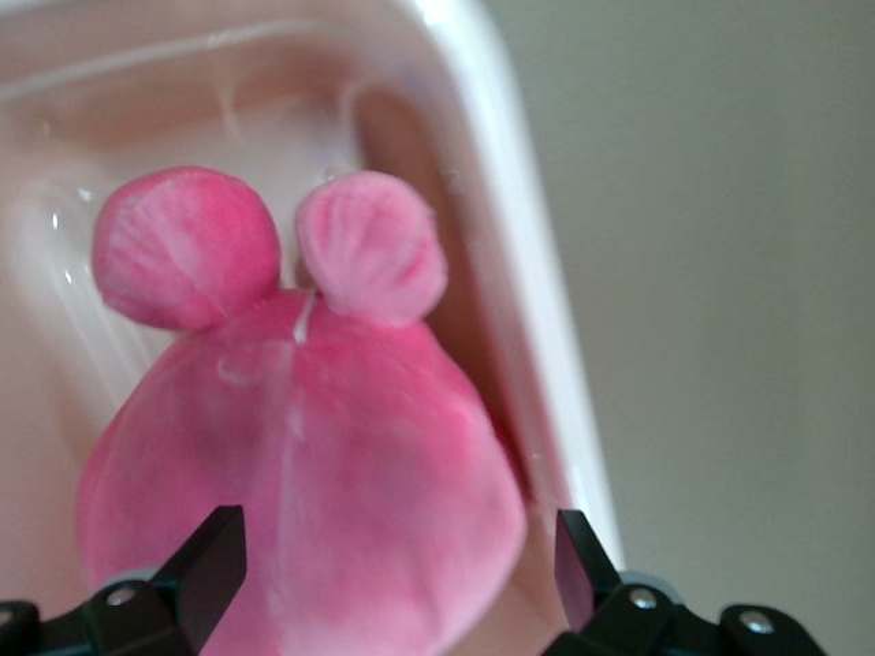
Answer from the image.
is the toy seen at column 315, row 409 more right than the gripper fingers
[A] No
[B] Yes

[A]

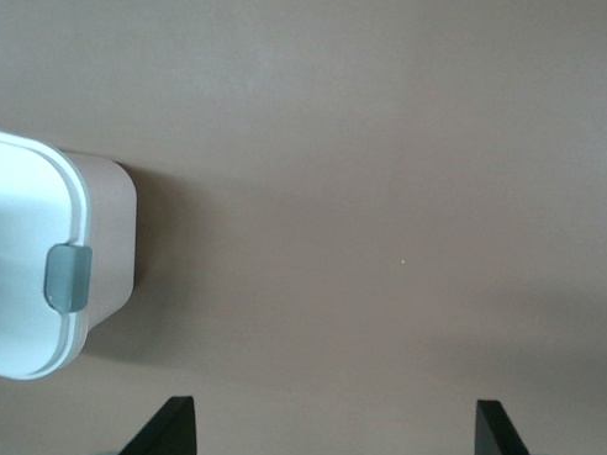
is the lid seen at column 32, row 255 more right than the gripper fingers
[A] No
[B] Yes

[A]

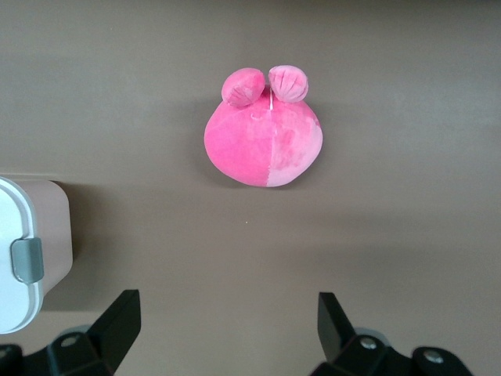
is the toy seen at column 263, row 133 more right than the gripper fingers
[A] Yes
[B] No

[A]

